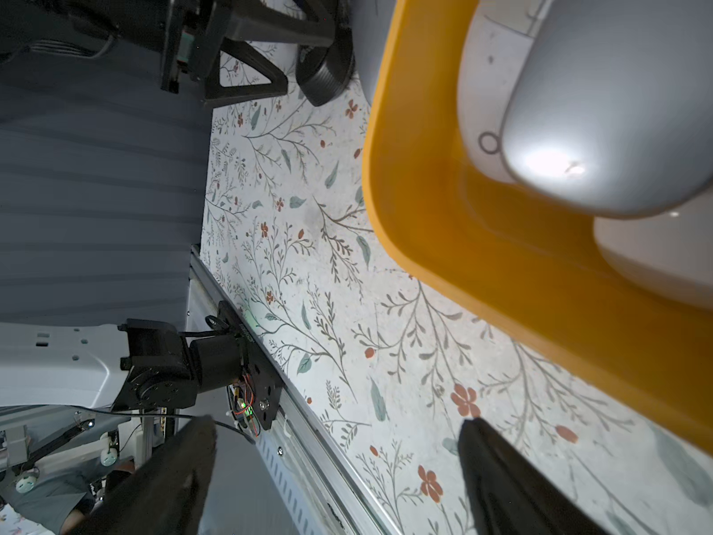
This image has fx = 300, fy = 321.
Q: distance between point (497, 491) and point (516, 413)?
[a] 9.6 centimetres [b] 6.8 centimetres
Answer: a
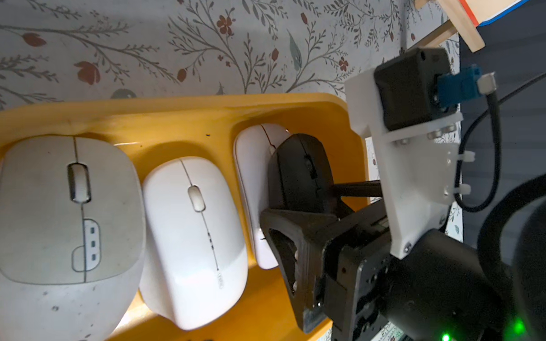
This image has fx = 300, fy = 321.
Q: distance between point (432, 146) and point (92, 266)?
[a] 8.2 centimetres [b] 33.6 centimetres [c] 68.0 centimetres [d] 16.6 centimetres
Answer: d
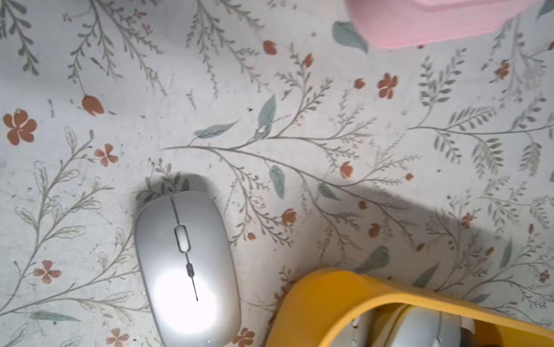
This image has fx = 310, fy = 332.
Q: distance between point (149, 174) and point (517, 79)?
[a] 29.3 centimetres [b] 49.9 centimetres
Answer: a
